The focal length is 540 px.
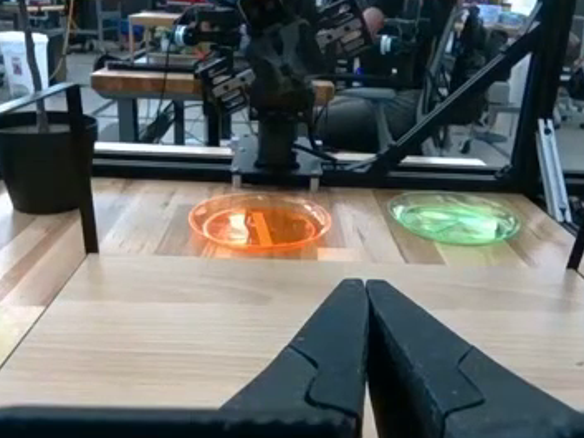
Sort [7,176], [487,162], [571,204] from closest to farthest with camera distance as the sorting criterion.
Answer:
[7,176], [571,204], [487,162]

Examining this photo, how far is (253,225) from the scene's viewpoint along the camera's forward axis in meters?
0.622

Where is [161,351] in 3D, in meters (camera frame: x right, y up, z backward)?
(-0.078, -0.079, -0.327)

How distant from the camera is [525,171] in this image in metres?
0.762

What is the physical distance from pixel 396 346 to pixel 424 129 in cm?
70.8

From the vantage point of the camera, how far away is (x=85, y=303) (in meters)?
0.373

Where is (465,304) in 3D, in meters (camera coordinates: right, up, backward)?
(0.129, -0.064, -0.391)

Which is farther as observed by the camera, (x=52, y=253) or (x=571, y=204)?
(x=571, y=204)

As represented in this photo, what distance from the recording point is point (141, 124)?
7.023ft

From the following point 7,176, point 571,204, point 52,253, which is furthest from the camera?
point 571,204

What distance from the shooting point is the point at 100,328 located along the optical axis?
34.7 centimetres

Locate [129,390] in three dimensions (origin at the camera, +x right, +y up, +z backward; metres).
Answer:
(-0.087, -0.092, -0.294)

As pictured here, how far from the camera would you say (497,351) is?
13.36 inches

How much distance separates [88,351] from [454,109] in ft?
1.937

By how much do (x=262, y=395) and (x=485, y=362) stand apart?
0.029 metres

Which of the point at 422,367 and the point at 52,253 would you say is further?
the point at 52,253

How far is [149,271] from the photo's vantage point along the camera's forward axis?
418mm

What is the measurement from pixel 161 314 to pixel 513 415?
32.9cm

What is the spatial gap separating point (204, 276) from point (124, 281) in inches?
2.26

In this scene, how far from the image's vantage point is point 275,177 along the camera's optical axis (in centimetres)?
74.9

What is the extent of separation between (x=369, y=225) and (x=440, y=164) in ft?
0.793

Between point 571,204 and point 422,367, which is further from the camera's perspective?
point 571,204

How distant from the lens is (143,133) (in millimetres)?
2137
